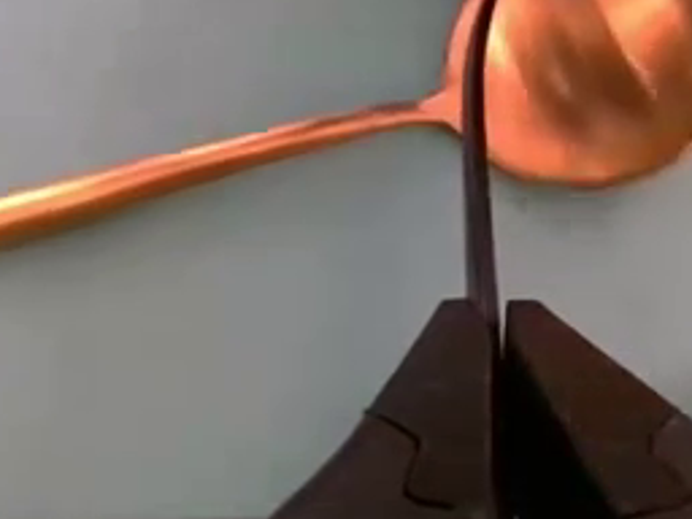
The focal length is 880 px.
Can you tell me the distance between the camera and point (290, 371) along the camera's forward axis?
5.71 inches

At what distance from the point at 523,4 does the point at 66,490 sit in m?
0.108

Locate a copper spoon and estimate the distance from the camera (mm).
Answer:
(606, 44), 141 mm

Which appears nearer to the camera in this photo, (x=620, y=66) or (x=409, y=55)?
(x=620, y=66)

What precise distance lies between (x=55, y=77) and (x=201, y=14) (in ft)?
0.094

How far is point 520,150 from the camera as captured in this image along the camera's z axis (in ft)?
0.490

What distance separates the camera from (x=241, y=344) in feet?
0.478

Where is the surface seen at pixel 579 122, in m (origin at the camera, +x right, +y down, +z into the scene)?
(0.040, -0.023, 0.144)

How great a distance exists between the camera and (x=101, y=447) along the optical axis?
0.460 feet

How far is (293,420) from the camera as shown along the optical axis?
0.143 m

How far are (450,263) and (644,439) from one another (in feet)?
0.275

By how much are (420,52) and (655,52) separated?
4.4 cm

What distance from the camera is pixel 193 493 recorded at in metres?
0.139

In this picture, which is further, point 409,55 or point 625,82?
point 409,55

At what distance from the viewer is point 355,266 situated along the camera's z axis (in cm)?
15.0

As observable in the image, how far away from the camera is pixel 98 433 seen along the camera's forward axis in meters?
0.141

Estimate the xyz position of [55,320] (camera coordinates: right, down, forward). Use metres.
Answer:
(-0.047, 0.010, 0.145)
